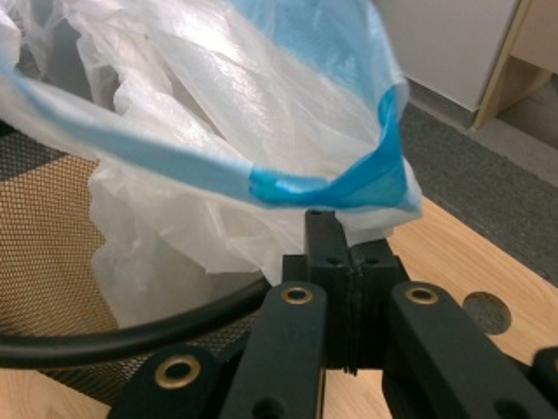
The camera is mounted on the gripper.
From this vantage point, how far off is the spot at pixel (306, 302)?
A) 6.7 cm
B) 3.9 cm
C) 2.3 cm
A
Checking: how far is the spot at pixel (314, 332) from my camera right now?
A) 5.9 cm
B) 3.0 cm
A
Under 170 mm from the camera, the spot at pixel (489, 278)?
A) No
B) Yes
A
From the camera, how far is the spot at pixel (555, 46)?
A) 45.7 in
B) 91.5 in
A
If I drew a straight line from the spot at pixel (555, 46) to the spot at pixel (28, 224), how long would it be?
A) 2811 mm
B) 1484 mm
B
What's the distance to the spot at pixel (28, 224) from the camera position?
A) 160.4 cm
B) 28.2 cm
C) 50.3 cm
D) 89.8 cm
C
